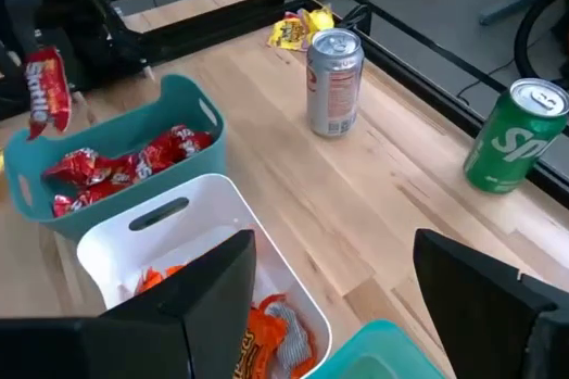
Question: Compute the distance from the fingertips to the red candy packet @ (45, 74). Use cm. Just the number.
Answer: 32.3

Question: Compute the distance from the fingertips to the white tray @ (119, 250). Use cm. Just the number.
Answer: 28.2

